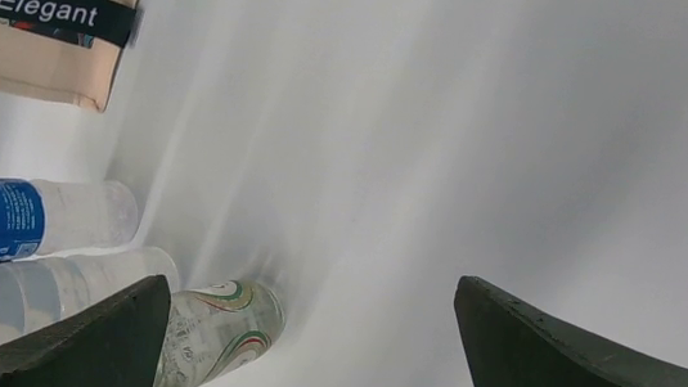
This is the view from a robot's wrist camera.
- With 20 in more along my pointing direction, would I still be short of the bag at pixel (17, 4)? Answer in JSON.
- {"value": false}
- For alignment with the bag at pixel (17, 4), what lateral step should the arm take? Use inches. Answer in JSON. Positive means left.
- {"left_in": 9.2}
